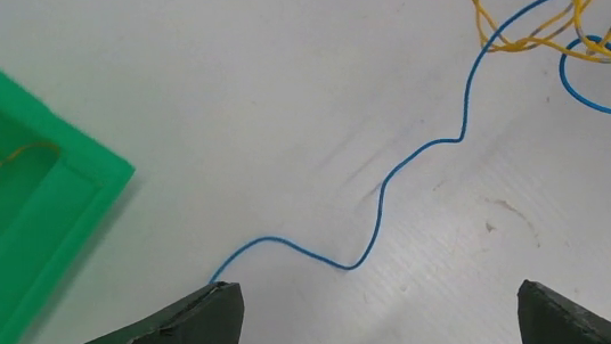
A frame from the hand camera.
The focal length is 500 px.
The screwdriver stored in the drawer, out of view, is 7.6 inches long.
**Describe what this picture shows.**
A wavy blue wire lies across a pale surface, with a tangle of yellow and blue wires at the top right, a green bin at the left, and dark gripper fingers at the bottom edge.

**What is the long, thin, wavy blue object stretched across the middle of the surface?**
It is a blue wire or cable.

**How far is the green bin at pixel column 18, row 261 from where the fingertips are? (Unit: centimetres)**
16.1 centimeters

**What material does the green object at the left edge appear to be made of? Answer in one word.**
Plastic

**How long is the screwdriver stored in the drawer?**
The screwdriver in the drawer is 7.6 inches long.

